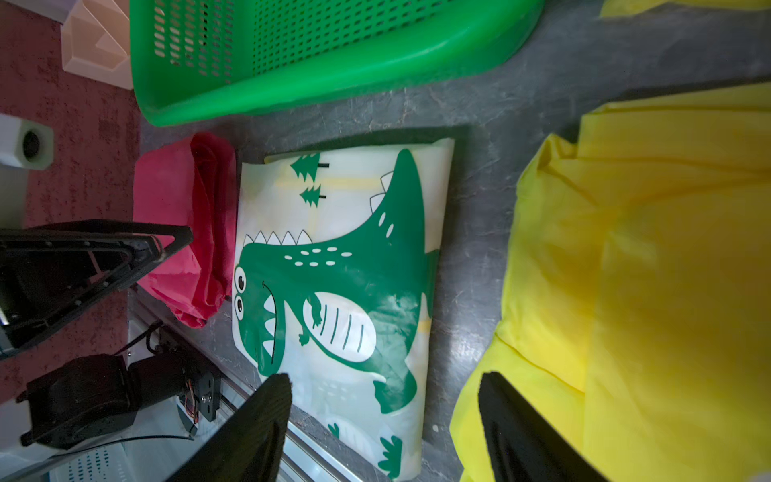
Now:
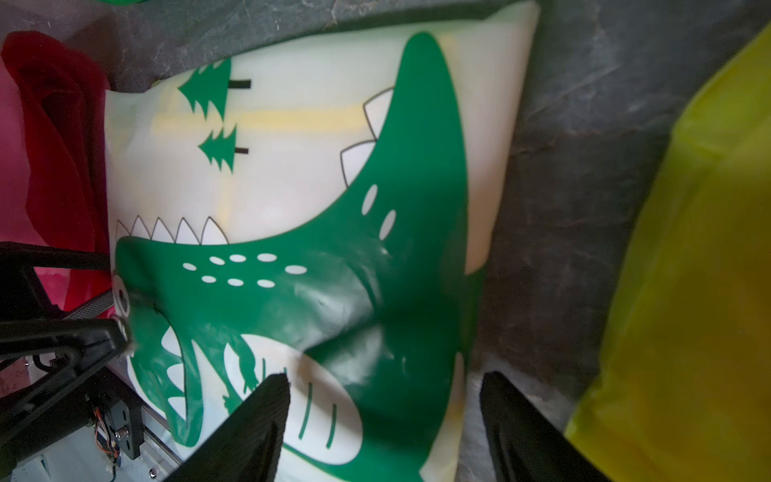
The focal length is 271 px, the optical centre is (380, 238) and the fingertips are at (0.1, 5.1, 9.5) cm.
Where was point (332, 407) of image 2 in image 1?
[361, 327]
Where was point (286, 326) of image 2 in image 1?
[339, 285]
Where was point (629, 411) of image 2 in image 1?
[509, 326]
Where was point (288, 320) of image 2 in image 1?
[341, 281]
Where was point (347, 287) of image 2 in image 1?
[372, 261]
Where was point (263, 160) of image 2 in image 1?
[333, 201]
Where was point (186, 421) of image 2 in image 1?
[272, 356]
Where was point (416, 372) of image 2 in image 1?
[403, 304]
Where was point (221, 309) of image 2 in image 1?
[303, 279]
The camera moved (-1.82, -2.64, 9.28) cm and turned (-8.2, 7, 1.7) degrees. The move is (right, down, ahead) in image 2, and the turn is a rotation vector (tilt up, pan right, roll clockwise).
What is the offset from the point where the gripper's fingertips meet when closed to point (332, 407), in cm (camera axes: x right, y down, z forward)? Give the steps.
Match in image 1: (361, 327)
Lens distortion: small
Without the rotation = (361, 327) rotated by (8.2, -7, -1.7) degrees = (331, 288)
Parallax in y = 288 - 407 = -119 px
Pixels from centre = 288 - 238 = 50 px
Depth = (focal length × move down - pixels from centre × move ahead) / parallax = (271 × (-2.64) - 50 × 9.28) / (-119) = (-715.44 - 464) / (-119) = -1179.44 / (-119) = 9.9 cm
Right of the camera ≈ -1.8 cm
Down from the camera ≈ 5.8 cm
Offset = (right, down, depth) - fingertips = (-1.8, 5.8, 9.9) - (0.1, 5.1, 9.5) = (-1.9, 0.7, 0.4) cm
Is that point where the fingertips would close? yes
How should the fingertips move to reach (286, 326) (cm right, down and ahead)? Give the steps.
Match in image 1: (339, 285)
Lens distortion: small
Without the rotation = (339, 285) rotated by (8.2, -7, -1.7) degrees = (306, 248)
Parallax in y = 248 - 326 = -78 px
Pixels from centre = 248 - 238 = 10 px
Depth = (focal length × move down - pixels from centre × move ahead) / parallax = (271 × (-2.64) - 10 × 9.28) / (-78) = (-715.44 - 92.8) / (-78) = -808.24 / (-78) = 10.4 cm
Right of the camera ≈ -3.6 cm
Down from the camera ≈ 3.1 cm
Offset = (right, down, depth) - fingertips = (-3.6, 3.1, 10.4) - (0.1, 5.1, 9.5) = (-3.7, -2.0, 0.9) cm
Is that point where the fingertips would close? no
